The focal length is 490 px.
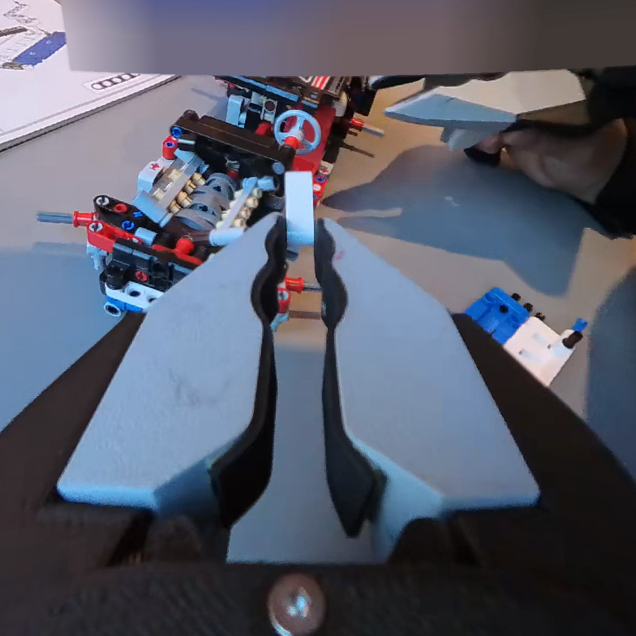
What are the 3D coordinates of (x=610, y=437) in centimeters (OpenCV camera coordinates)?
(13.2, 5.0, 23.4)

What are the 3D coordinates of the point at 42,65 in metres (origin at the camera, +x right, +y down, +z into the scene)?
(-0.176, -0.163, 0.284)

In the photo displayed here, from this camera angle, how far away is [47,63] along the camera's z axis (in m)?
0.287

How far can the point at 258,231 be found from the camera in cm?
11.9

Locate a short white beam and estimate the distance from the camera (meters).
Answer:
(299, 201), 0.139 meters

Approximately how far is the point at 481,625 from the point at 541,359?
207mm

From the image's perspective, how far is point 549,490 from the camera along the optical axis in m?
0.069

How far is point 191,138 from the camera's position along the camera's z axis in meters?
0.202

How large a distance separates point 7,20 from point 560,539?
415mm

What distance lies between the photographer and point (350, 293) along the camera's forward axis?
10.0 cm

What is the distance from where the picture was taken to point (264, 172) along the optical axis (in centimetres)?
21.2

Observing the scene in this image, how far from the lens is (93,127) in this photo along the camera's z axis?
0.267 m

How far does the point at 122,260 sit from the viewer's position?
18.0 cm

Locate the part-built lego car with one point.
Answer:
(206, 188)
